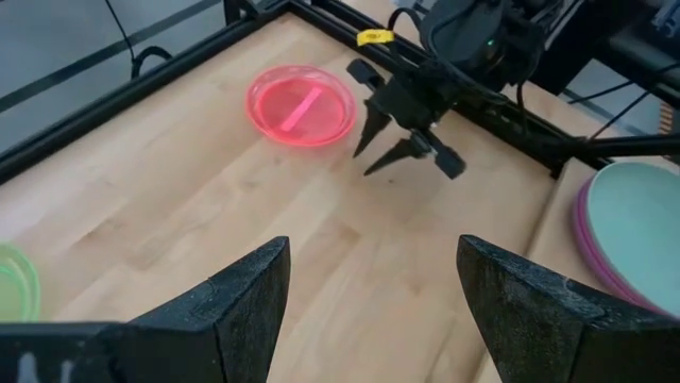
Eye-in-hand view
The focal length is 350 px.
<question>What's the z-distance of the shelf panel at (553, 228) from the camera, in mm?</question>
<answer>422 millimeters</answer>
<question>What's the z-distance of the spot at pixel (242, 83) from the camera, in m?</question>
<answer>0.512 meters</answer>
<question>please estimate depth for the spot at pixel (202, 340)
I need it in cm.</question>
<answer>5.4 centimeters</answer>
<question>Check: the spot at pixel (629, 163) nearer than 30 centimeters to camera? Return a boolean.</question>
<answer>False</answer>
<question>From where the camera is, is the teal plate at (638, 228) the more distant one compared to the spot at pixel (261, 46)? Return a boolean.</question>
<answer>False</answer>
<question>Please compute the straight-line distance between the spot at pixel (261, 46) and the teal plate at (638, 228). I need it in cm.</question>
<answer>58.3 centimeters</answer>
